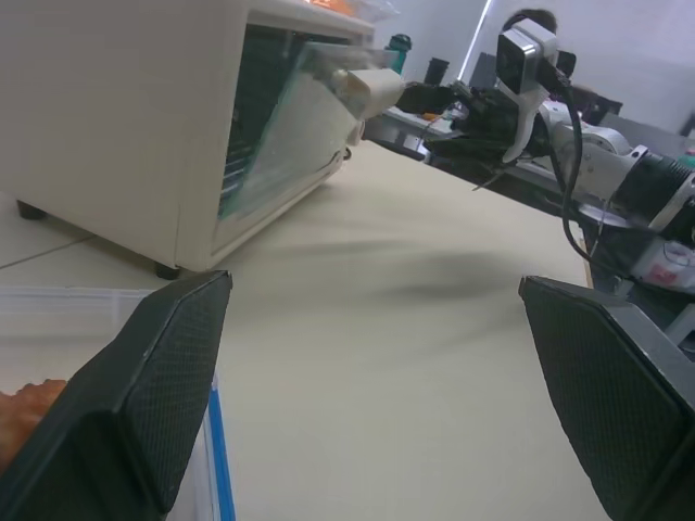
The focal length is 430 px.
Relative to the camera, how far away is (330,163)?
19.17 inches

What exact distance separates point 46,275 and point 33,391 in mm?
115

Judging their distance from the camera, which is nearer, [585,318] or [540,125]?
[585,318]

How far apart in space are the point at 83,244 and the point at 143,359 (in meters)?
0.285

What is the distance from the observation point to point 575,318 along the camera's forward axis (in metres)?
0.078

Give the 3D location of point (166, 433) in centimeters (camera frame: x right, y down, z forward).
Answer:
(-2.8, 2.7, 6.7)

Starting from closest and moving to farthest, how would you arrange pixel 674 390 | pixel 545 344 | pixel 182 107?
pixel 674 390
pixel 545 344
pixel 182 107

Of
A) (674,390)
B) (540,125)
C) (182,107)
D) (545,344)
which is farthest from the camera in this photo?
(540,125)

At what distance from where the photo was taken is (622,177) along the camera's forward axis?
388 millimetres

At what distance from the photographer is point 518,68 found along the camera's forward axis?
1.139 ft

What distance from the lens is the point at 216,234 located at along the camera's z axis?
0.944 ft

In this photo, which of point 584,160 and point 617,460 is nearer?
point 617,460

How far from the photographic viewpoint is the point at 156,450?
64 mm

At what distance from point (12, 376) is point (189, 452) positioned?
18.1 cm

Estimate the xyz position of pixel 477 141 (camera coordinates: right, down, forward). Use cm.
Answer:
(12.2, -11.4, 40.3)

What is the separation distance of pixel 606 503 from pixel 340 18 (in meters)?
0.327

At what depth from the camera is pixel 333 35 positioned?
321mm

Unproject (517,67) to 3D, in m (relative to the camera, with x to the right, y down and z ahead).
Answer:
(0.139, -0.160, 0.348)

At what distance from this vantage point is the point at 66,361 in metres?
0.215

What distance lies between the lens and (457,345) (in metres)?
0.313

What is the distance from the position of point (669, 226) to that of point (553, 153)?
121 millimetres

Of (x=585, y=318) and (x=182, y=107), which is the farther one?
(x=182, y=107)

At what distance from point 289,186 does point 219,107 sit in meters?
0.168
